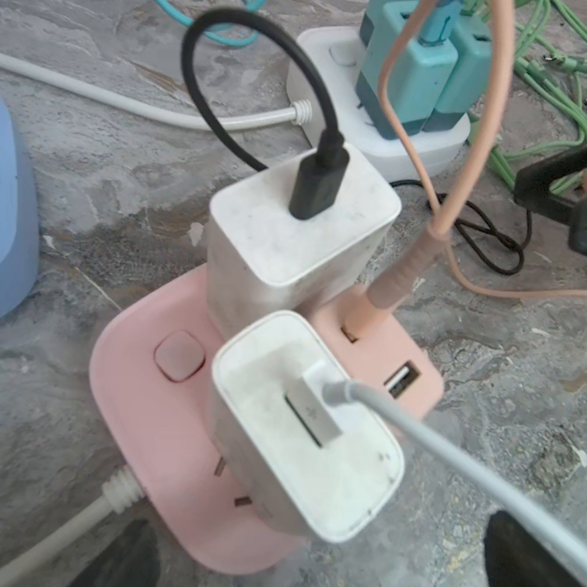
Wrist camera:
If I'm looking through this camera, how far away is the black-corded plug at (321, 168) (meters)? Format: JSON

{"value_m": 0.101}

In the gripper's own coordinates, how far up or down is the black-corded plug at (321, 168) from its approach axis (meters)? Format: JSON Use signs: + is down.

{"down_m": -0.070}

